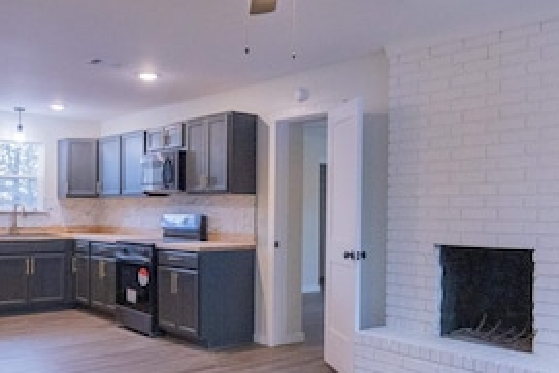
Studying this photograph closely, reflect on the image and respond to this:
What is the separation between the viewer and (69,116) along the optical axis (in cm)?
785

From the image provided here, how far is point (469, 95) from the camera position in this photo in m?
3.98

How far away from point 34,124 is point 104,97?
5.97ft

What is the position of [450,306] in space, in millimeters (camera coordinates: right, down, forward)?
(1190, 837, 4150)

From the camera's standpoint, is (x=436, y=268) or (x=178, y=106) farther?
(x=178, y=106)

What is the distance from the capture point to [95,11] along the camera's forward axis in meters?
3.75

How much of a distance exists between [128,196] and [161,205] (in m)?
0.63

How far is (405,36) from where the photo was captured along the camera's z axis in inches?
165

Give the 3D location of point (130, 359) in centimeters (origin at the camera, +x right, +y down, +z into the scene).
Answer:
(-119, 140, 483)

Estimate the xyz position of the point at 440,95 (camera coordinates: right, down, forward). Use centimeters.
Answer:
(109, -60, 414)

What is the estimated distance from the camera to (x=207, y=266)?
17.2 ft

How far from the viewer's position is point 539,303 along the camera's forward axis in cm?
356

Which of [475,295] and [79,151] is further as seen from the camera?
[79,151]

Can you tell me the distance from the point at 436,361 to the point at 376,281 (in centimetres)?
101

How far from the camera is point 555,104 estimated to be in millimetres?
3542

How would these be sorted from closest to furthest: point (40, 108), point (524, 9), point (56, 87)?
point (524, 9) → point (56, 87) → point (40, 108)

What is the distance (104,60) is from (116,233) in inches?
127

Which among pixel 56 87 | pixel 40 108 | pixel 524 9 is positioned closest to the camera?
pixel 524 9

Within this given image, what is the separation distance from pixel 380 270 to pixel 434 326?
2.04 ft

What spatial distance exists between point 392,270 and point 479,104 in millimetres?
1302

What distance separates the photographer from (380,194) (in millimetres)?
4574

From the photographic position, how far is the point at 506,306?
4047 mm

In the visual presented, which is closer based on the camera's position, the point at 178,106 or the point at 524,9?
the point at 524,9
